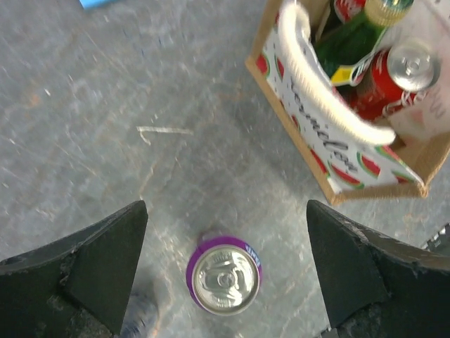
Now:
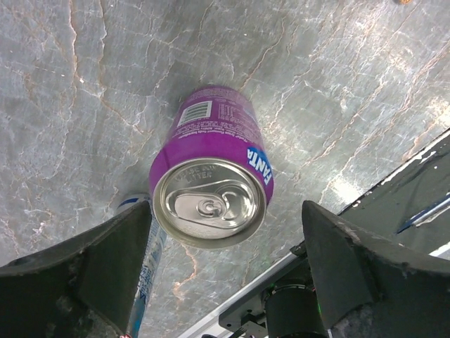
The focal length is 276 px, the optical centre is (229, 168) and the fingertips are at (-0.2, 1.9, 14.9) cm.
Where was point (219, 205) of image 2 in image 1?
[231, 278]
